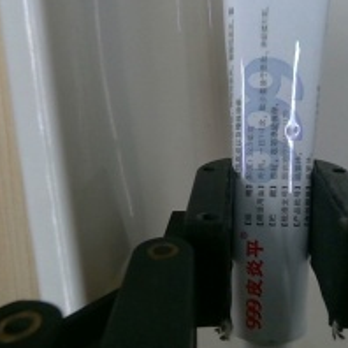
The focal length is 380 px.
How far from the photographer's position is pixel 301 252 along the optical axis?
0.085 meters

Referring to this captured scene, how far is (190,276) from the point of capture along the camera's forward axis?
6.2 cm

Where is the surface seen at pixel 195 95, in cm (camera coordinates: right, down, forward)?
(1.1, -3.8, 18.4)

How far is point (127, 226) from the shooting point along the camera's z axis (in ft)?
0.666

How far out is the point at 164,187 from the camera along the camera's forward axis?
19.5 cm

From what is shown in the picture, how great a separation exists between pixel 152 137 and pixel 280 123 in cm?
11.7

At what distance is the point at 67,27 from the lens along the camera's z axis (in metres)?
0.191

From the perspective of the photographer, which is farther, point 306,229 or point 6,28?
point 6,28

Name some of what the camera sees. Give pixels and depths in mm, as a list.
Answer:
- printed tube [278, 83]: 79 mm

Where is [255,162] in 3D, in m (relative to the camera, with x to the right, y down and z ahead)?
(0.018, -0.003, 0.083)

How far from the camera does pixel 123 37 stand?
186 mm

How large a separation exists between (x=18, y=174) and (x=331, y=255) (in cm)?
17.6

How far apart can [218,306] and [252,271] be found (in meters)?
0.014

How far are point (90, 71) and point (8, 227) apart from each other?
9.4cm

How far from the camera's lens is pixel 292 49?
0.254 feet

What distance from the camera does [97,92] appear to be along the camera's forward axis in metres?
0.194

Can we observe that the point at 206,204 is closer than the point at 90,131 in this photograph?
Yes

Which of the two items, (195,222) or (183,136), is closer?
(195,222)
